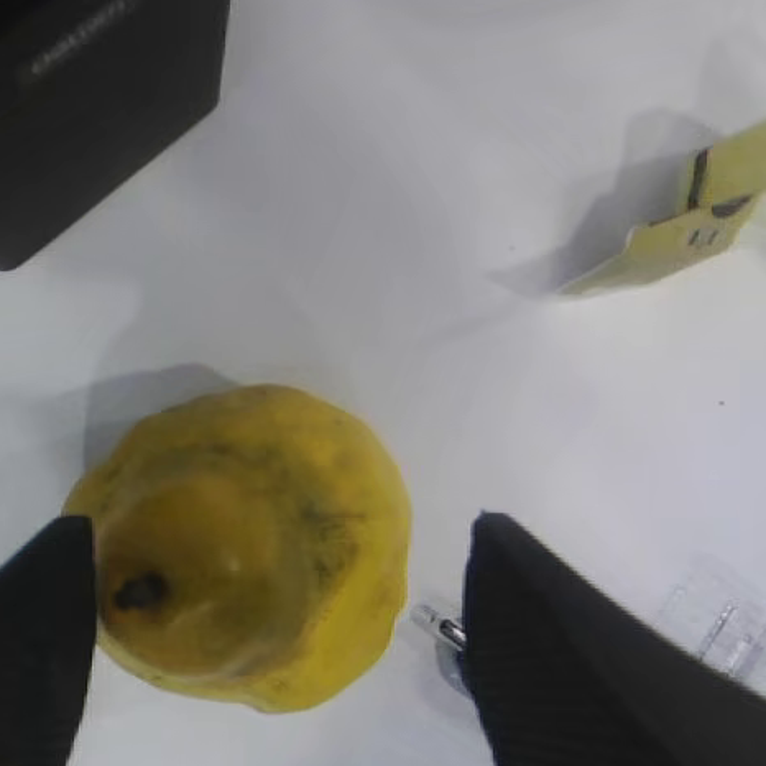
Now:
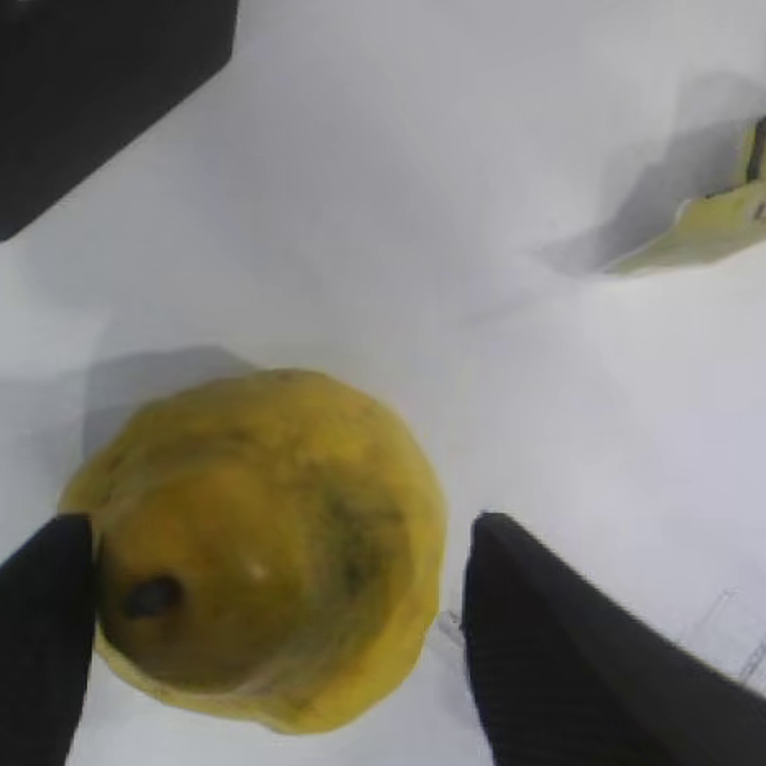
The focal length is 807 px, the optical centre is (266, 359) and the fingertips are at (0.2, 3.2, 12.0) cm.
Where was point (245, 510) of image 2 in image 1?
[224, 514]
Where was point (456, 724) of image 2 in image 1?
[432, 709]
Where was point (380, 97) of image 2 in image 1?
[355, 135]
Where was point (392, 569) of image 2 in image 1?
[357, 564]
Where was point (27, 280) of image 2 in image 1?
[33, 305]
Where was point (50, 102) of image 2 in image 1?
[55, 149]
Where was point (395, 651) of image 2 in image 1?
[363, 638]
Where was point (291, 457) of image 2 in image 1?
[267, 466]
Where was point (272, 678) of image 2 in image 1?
[247, 661]
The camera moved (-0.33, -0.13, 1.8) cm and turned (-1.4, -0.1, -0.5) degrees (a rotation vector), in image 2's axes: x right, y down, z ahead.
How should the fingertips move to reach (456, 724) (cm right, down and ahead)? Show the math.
In image 1: (432, 709)
Lens distortion: small
With the camera's turn undone = (432, 709) rotated by (1.4, 0.1, 0.5) degrees = (429, 687)
Shift in y = 687 - 724 = -37 px
Pixels from centre = 687 - 359 = 328 px
Depth = (focal length · move down - pixels from centre · move ahead) / shift = (807 · (-0.13) - 328 · 1.8) / (-37) = (-104.91 - 590.4) / (-37) = -695.31 / (-37) = 18.8 cm
Right of the camera = (x - centre x) · depth / focal length = (456 - 266) · 18.8 / 807 = 4.4 cm
Down from the camera = (y - centre y) · depth / focal length = (724 - 359) · 18.8 / 807 = 8.5 cm
Offset = (right, down, depth) - fingertips = (4.4, 8.5, 18.8) - (0.2, 3.2, 12.0) = (4.2, 5.3, 6.8) cm
Between the fingers? no
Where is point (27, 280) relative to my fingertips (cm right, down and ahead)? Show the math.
In image 1: (33, 305)
Lens distortion: small
With the camera's turn undone = (33, 305) rotated by (1.4, 0.1, 0.5) degrees = (35, 283)
Shift in x = 35 - 27 = 8 px, too small to triangulate
Estimated depth ≈ 18.3 cm
Right of the camera = (x - centre x) · depth / focal length = (27 - 266) · 18.3 / 807 = -5.4 cm
Down from the camera = (y - centre y) · depth / focal length = (280 - 359) · 18.3 / 807 = -1.8 cm
Offset = (right, down, depth) - fingertips = (-5.4, -1.8, 18.3) - (0.2, 3.2, 12.0) = (-5.6, -5.0, 6.3) cm
Between the fingers? no
